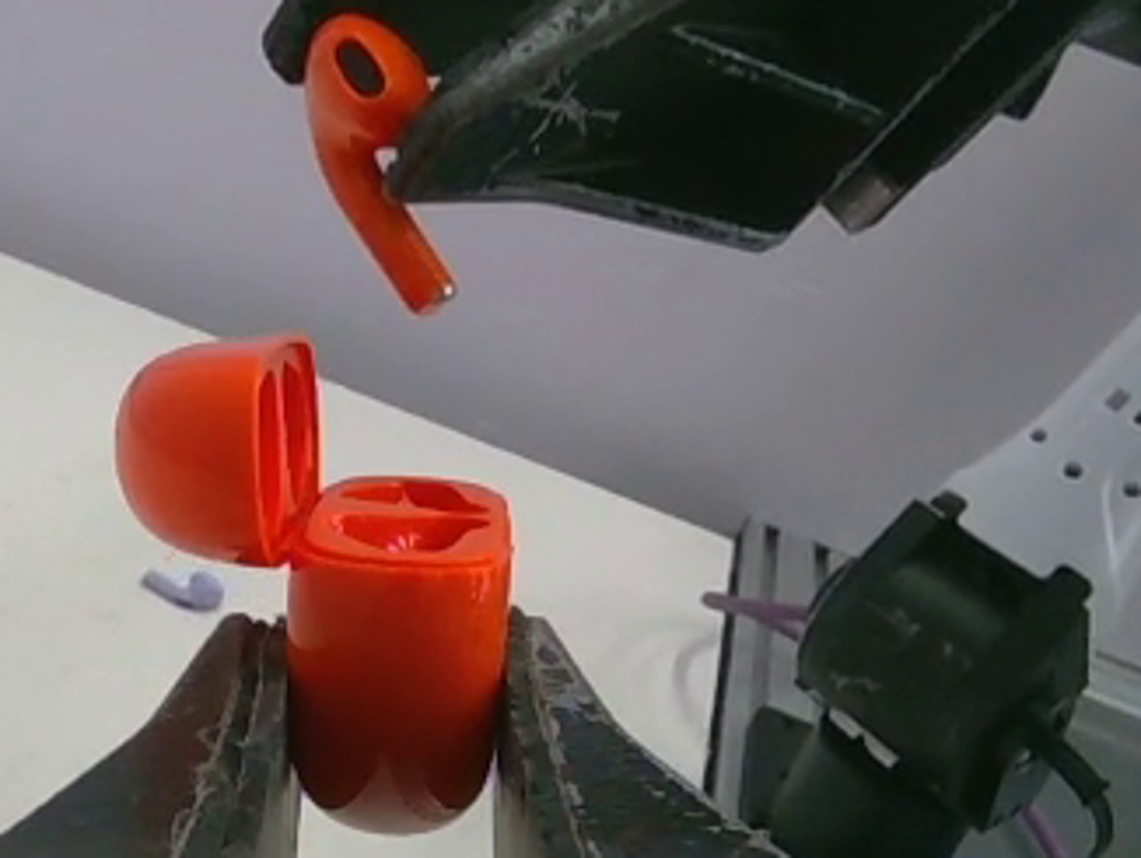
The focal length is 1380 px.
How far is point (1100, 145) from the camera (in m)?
0.679
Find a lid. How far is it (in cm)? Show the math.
Pixel: (225, 414)
Endpoints: (214, 346), (221, 560)
Size in the image = √((221 - 214)² + (560 - 346)²) = 214 px
Physical size ≈ 1.9 cm
Distance from the camera = focal length × physical size / size in the image = 1380 × 1.9 / 214 = 12.3 cm
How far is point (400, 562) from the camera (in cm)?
11.8
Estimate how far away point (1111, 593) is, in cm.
43.0
